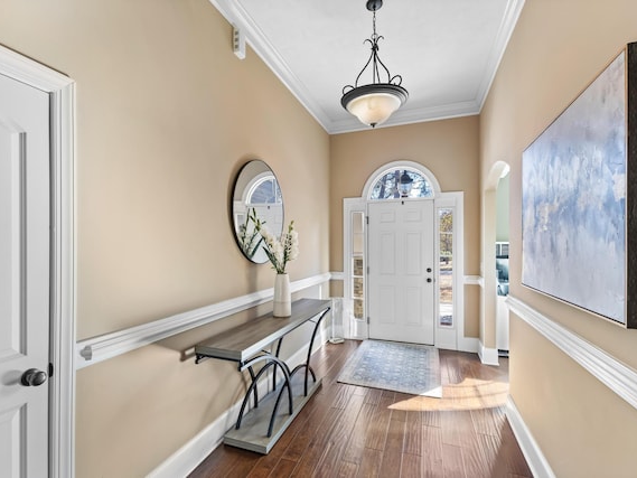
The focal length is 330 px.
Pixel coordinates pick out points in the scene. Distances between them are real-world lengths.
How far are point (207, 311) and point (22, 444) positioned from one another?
1.01m

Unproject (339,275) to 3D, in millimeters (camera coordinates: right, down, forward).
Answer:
(301, 534, 4753)

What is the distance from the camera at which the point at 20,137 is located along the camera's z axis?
1159mm

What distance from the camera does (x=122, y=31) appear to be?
1535mm

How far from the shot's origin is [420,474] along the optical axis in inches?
77.8

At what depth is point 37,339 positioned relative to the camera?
3.92 ft

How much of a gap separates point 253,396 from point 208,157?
1851 mm

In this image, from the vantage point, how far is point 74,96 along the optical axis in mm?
1311

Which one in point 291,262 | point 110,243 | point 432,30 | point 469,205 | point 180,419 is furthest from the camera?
point 469,205

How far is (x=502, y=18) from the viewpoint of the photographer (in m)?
2.56

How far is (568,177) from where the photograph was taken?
4.92ft

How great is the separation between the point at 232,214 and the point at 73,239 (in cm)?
113

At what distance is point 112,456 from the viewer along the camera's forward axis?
4.81 feet

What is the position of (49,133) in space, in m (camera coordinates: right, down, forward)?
(-1.04, -0.41, 1.24)

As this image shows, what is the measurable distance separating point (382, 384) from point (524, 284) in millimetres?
1652

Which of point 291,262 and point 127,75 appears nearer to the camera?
point 127,75

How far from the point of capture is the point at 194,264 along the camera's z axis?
1.99 m

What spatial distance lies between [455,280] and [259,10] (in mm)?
3648

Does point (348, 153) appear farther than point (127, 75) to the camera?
Yes

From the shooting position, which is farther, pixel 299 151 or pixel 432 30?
pixel 299 151

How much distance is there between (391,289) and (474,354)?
4.12 feet

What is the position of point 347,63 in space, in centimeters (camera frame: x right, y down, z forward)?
(27, -168, 315)

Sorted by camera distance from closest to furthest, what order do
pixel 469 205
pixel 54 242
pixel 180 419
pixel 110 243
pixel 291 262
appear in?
pixel 54 242 → pixel 110 243 → pixel 180 419 → pixel 291 262 → pixel 469 205
